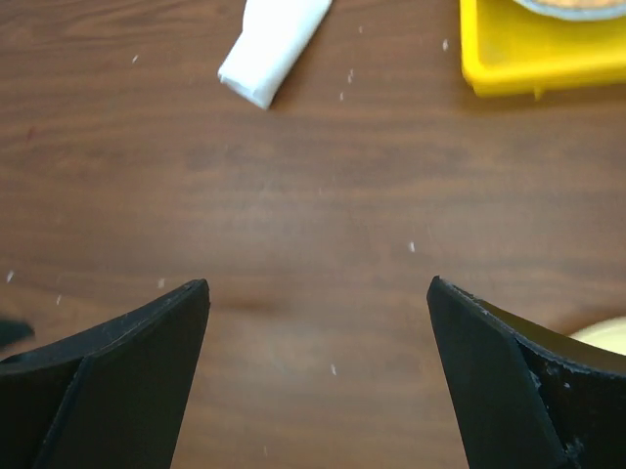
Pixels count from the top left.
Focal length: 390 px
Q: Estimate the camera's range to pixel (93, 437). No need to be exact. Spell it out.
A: Eight centimetres.
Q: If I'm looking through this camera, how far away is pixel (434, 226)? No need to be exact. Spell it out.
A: Thirty-five centimetres.
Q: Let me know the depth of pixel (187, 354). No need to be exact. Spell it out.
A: Thirteen centimetres.
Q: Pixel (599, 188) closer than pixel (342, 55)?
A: Yes.
